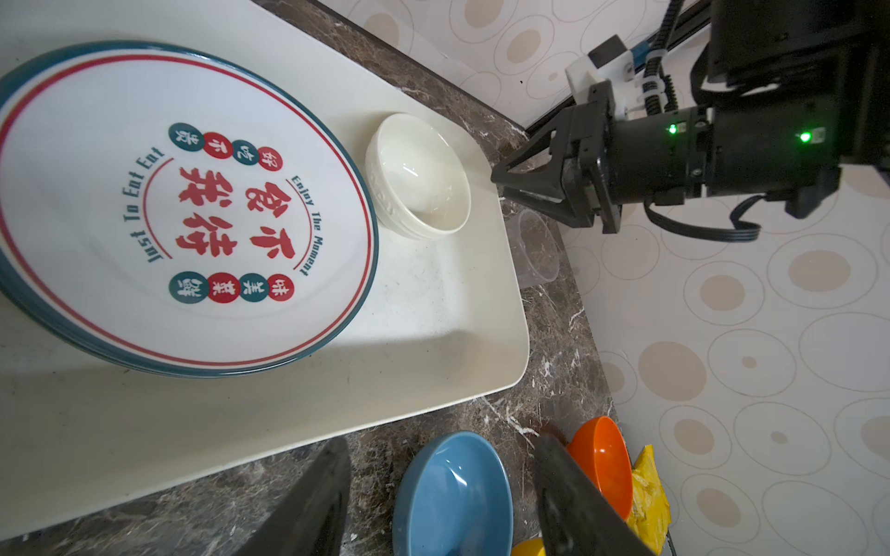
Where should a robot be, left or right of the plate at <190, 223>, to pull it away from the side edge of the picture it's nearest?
right
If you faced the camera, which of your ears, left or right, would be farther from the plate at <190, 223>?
left
